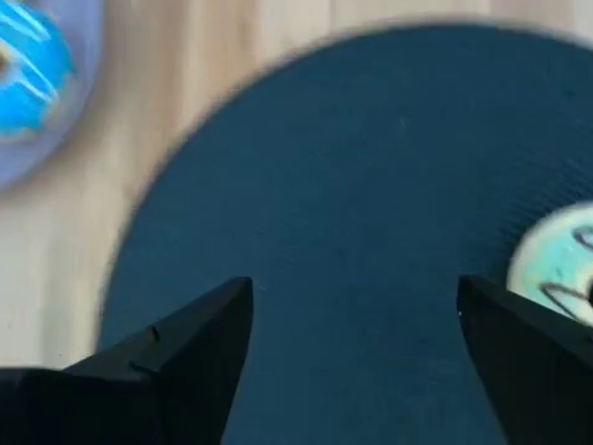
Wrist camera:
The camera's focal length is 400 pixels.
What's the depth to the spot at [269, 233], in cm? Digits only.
23.0

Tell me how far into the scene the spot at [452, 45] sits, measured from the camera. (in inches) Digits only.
8.8

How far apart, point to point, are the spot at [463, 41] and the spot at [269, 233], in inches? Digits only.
6.1

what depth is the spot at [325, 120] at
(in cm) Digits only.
23.2

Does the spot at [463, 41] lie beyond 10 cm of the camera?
yep

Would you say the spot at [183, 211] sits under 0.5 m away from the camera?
yep

